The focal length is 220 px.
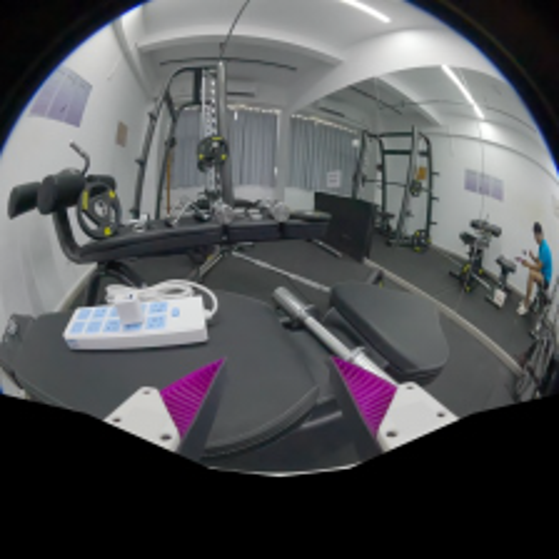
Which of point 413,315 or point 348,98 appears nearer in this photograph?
point 413,315

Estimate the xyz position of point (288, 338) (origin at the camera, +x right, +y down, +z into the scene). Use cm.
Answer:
(1.5, 10.5, 37.7)

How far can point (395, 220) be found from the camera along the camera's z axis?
415.2 cm

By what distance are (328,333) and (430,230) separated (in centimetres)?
423.7

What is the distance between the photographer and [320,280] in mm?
1870

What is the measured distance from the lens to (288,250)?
2609 mm

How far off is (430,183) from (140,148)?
521.9cm

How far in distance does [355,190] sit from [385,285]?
3.09 metres

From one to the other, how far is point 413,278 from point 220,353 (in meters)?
2.26

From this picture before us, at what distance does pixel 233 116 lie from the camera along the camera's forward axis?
344.5cm

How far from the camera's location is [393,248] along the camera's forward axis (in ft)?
10.22

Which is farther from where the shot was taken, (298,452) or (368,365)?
(298,452)

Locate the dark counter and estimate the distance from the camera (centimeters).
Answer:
[375,313], 44.2 centimeters

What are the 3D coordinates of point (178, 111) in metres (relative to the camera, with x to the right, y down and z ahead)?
(-1.557, -2.576, 2.290)

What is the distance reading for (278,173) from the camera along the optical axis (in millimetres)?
4315

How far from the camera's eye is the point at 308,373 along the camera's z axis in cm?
30.1

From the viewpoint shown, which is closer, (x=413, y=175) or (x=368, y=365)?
(x=368, y=365)

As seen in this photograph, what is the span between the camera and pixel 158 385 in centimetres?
23.3

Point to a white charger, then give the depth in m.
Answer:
(183, 295), 0.385 m

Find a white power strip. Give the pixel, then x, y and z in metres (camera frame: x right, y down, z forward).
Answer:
(158, 323), at (-0.195, 0.071, 0.307)
